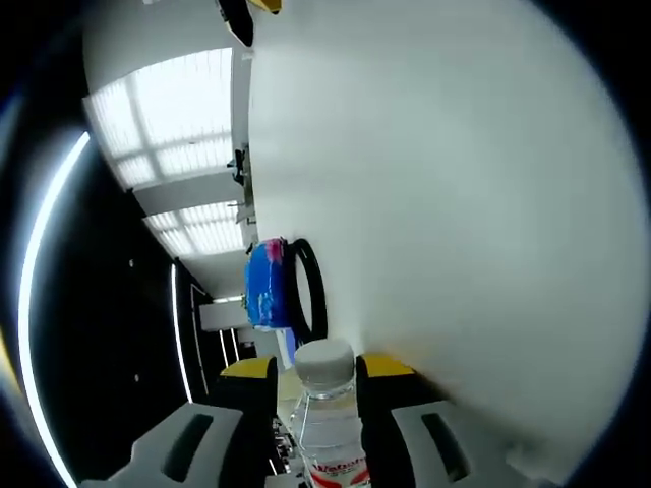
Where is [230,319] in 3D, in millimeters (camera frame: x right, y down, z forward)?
(-2597, 1740, 5524)

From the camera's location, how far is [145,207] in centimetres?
251.0

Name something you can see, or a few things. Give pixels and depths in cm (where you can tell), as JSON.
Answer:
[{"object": "clear plastic water bottle", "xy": [329, 432]}, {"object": "white tabletop", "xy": [458, 203], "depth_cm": 5.5}]

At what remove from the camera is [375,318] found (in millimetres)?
112

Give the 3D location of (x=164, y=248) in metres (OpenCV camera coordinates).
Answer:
(-3.420, -0.206, 3.744)

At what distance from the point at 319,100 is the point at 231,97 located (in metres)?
2.246

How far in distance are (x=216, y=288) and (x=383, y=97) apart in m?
6.996

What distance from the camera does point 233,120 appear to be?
182.2 cm

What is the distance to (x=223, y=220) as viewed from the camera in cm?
355.0

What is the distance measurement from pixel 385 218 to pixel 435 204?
1.21 inches

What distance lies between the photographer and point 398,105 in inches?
2.62

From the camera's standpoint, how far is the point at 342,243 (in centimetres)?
14.1

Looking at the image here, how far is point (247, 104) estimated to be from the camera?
1.693m

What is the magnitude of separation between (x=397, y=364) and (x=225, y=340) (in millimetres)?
6611

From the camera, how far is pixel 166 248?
377.1 centimetres

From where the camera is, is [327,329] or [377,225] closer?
[377,225]

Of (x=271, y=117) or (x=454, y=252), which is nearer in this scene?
(x=454, y=252)
